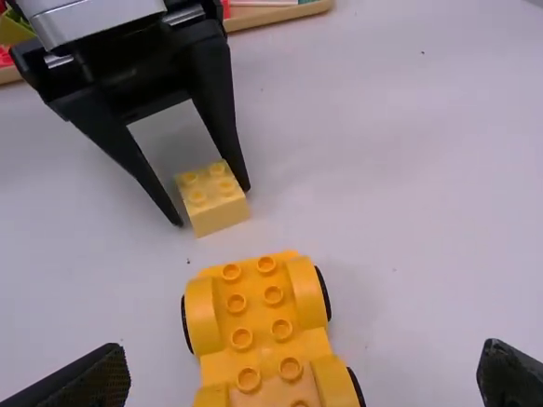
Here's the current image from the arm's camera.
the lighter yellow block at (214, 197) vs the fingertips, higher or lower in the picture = higher
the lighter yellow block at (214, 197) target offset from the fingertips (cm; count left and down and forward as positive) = 4.7, -0.1, 11.6
